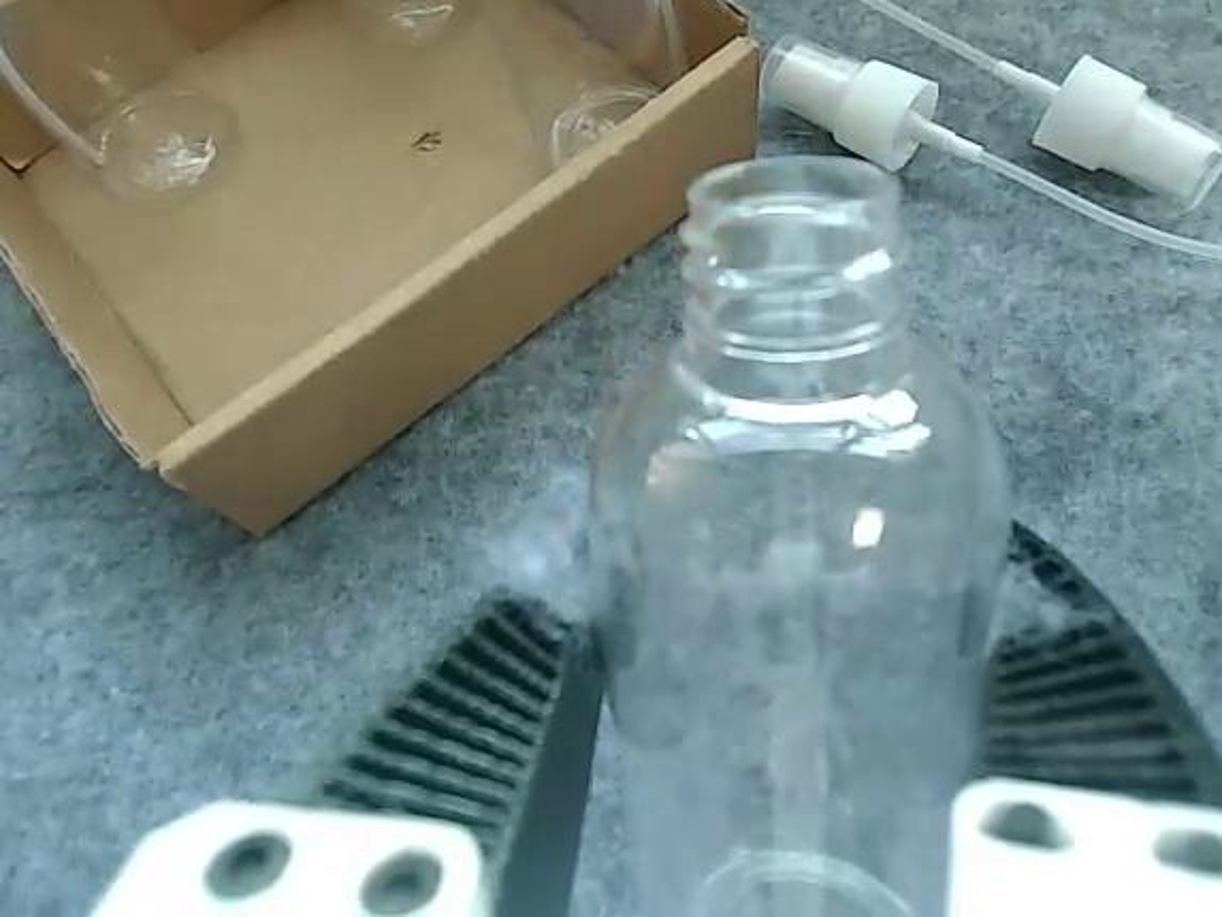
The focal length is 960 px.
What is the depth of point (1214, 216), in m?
0.229
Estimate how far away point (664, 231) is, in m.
0.241
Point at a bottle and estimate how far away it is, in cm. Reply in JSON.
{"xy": [92, 58], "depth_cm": 25.6}
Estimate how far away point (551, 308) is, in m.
0.227
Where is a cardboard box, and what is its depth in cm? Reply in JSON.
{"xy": [252, 331], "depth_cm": 23.8}
